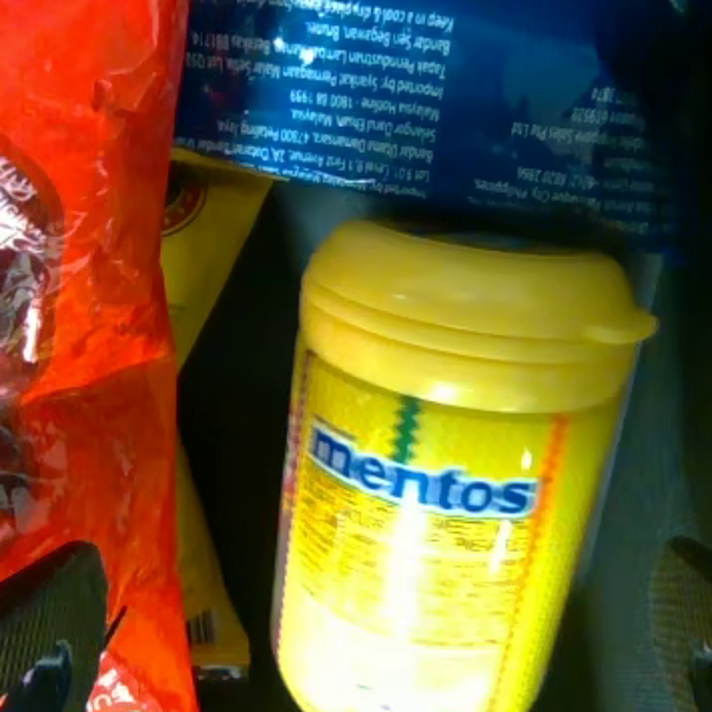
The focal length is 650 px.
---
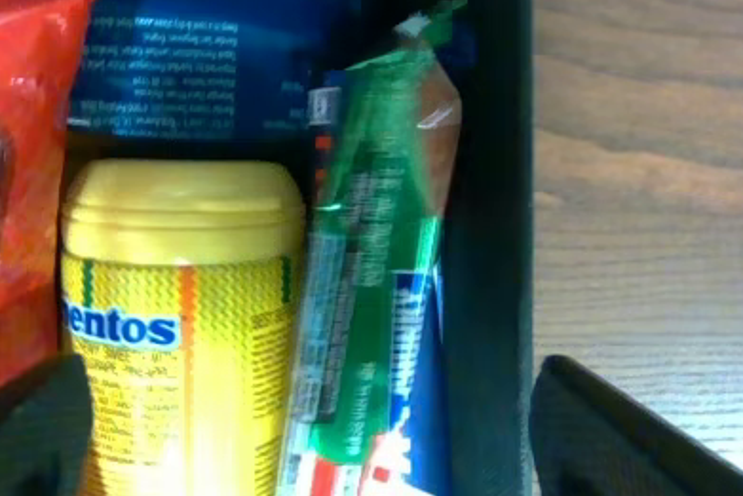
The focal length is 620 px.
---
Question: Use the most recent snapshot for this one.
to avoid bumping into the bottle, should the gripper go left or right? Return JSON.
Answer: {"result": "right"}

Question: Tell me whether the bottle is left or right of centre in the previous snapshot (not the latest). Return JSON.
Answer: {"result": "right"}

